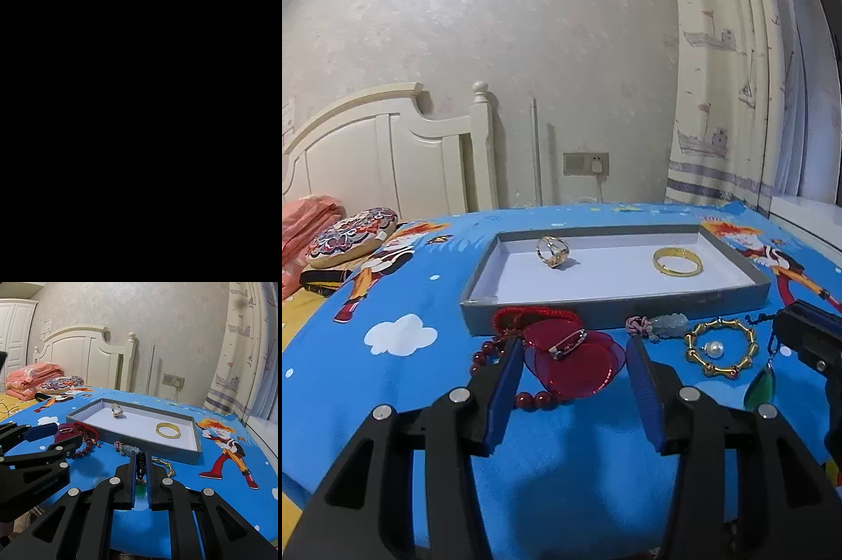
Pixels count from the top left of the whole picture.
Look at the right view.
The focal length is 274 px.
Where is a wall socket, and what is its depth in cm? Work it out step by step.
Position in the image: (585, 163)
Opposite edges: (562, 165), (609, 166)
Size in pixels = √((609 − 562)² + (166 − 165)²) = 47 px
Real size ≈ 17.9 cm
Distance from the camera = focal length × real size / size in pixels = 274 × 17.9 / 47 = 104.4 cm
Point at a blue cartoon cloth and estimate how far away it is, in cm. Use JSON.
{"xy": [399, 295], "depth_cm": 28.4}
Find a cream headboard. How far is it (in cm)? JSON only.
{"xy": [390, 145], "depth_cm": 84.0}
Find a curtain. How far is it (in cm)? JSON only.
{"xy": [730, 96], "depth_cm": 57.6}
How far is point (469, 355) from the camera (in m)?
0.202
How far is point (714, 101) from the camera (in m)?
0.611
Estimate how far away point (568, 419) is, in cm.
15.2
